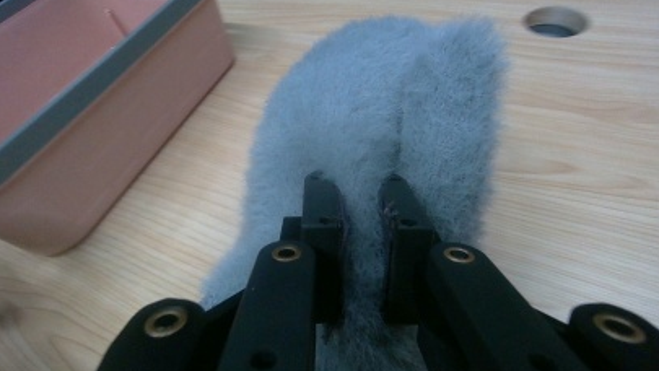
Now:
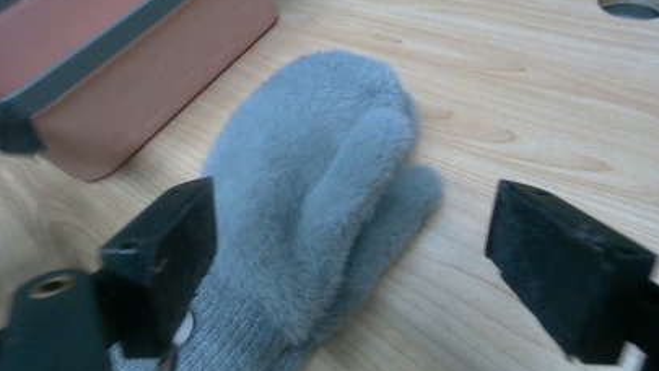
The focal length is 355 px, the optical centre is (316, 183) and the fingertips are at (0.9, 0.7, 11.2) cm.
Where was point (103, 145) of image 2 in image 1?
[69, 212]
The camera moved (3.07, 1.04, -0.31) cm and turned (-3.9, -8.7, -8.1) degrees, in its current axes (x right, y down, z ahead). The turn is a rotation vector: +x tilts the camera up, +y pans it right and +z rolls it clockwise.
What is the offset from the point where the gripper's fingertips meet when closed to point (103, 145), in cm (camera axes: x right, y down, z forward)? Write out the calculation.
Match in image 1: (69, 212)
Lens distortion: small
Corrected for the turn = (69, 212) rotated by (3.9, 8.7, 8.1) degrees = (142, 158)
Parallax in x = 142 - 103 = 39 px
Pixels from centre = 142 - 316 = -174 px
Depth = (focal length * move right - pixels from centre * move ahead) / parallax = (355 * 3.07 - (-174) * (-0.31)) / 39 = (1089.85 - 53.94) / 39 = 1035.91 / 39 = 26.6 cm
Right of the camera: about -16.1 cm
Down from the camera: about -2.9 cm
Offset = (right, down, depth) - fingertips = (-16.1, -2.9, 26.6) - (0.9, 0.7, 11.2) = (-17.0, -3.6, 15.4) cm
Between the fingers? no
